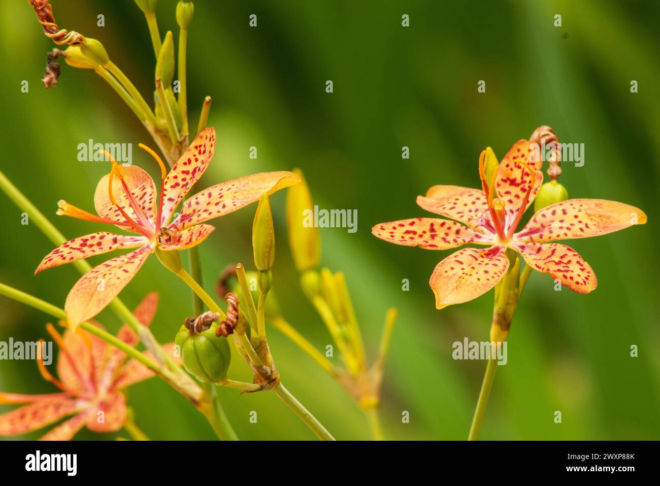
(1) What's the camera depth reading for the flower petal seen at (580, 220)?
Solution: 20.9 cm
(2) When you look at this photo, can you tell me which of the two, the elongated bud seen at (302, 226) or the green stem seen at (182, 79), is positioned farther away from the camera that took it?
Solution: The elongated bud
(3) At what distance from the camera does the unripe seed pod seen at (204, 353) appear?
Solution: 19.1 cm
